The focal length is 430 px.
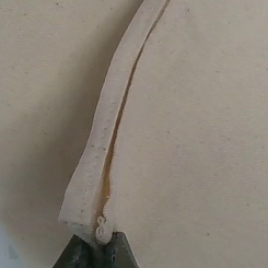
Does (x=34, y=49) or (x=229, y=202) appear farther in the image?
(x=229, y=202)

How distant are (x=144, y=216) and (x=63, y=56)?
8.0cm

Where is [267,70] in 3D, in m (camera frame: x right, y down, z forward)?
(0.063, -0.030, 0.206)

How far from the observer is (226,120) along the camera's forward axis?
204 mm

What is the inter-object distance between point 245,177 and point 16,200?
0.365ft

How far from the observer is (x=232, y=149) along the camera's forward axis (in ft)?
0.683

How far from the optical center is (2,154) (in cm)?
17.9

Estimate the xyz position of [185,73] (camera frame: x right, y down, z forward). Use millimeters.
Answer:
(23, -27, 194)

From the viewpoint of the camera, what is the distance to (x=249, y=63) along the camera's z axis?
0.203m

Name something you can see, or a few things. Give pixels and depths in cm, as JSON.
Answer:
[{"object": "pale stitched hem", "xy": [115, 85], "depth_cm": 17.7}]

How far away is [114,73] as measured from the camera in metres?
0.177

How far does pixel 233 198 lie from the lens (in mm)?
214

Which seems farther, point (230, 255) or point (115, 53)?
point (230, 255)

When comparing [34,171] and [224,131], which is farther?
[224,131]

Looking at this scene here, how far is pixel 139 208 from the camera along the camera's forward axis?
19.2 cm

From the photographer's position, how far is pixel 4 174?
7.10 inches

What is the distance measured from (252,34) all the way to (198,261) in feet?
0.377

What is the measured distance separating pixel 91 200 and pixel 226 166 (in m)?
0.075
